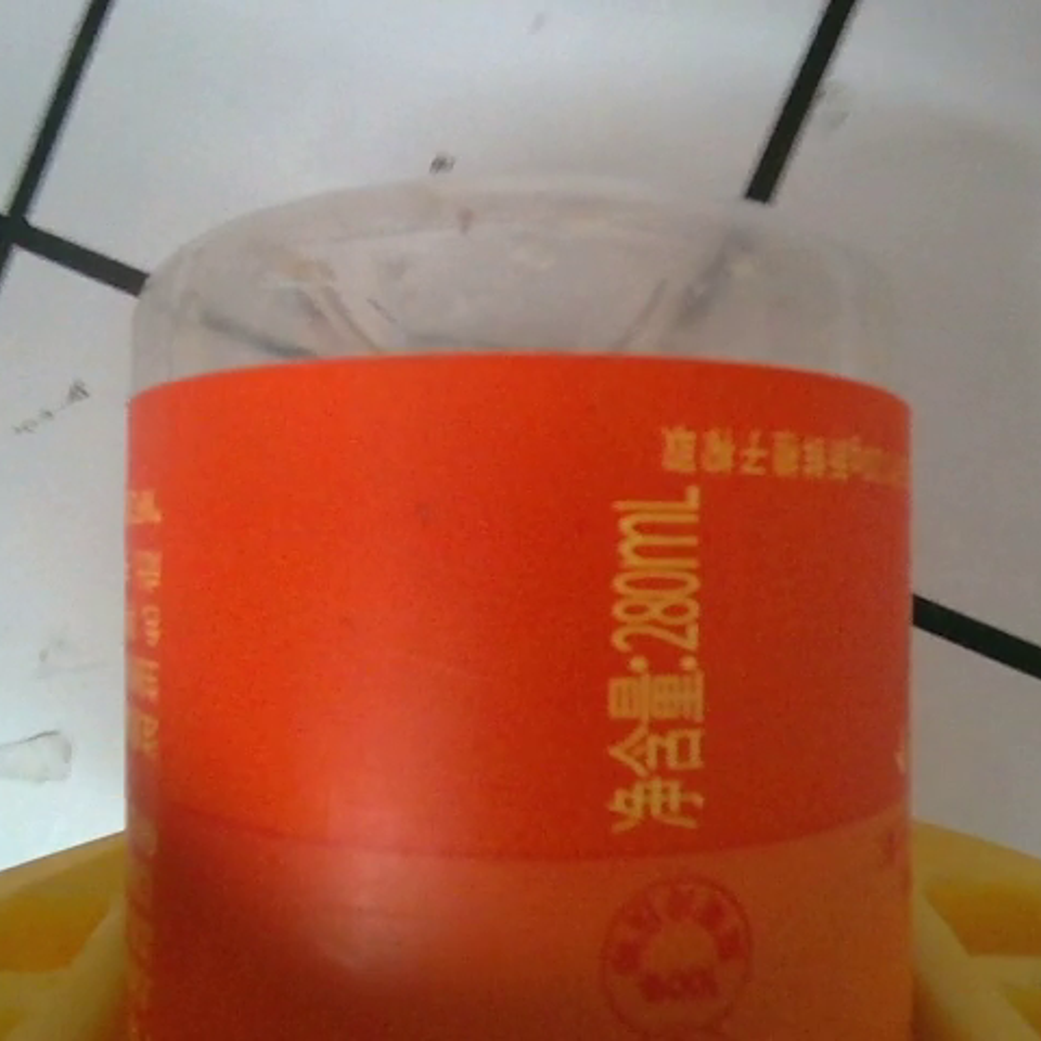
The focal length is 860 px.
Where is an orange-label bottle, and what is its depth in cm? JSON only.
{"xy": [519, 645], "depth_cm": 4.9}
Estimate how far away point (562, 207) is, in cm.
11.5
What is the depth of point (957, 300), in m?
0.11
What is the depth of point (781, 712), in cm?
5.2
